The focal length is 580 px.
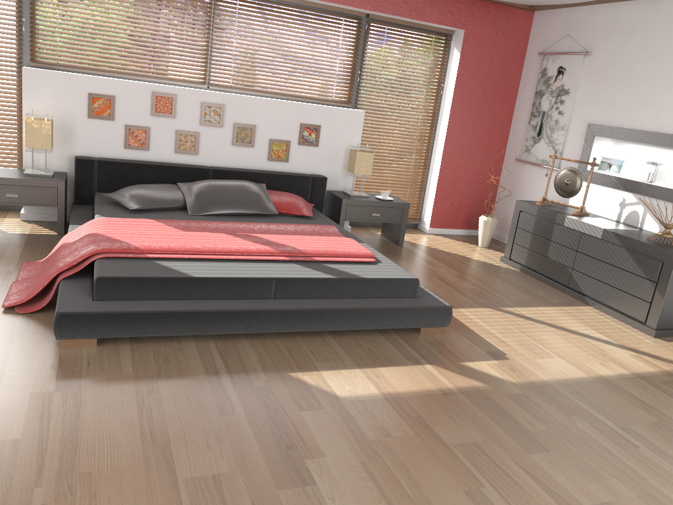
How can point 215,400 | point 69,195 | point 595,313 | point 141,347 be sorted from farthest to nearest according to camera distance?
point 69,195, point 595,313, point 141,347, point 215,400

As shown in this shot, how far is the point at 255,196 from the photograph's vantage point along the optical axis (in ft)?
15.2

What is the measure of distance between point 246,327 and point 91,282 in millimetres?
871

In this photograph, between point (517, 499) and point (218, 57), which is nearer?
point (517, 499)

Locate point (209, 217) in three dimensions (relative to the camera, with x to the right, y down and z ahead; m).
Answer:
(-0.96, -0.26, 4.38)

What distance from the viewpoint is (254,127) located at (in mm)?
5218

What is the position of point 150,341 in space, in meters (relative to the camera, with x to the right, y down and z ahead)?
(-0.94, 0.45, 2.95)

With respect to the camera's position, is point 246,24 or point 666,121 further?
point 246,24

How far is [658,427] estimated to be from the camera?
9.19 feet

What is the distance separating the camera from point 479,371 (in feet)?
10.3

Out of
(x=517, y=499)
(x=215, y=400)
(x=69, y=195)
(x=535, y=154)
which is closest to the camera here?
(x=517, y=499)

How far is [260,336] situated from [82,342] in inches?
35.3

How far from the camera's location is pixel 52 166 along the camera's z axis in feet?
15.5

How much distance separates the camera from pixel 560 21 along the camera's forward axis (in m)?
5.71

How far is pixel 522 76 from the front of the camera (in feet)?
20.3

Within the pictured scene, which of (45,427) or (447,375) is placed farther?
(447,375)

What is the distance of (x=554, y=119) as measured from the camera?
5.73 m

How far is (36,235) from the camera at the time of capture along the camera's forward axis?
440 centimetres

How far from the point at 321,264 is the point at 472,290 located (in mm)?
1521

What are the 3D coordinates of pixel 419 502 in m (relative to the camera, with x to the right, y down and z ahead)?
(0.29, 0.87, 2.03)

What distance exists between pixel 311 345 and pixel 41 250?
2.20 m

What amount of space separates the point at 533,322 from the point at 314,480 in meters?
2.43

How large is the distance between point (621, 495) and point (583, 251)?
274 centimetres
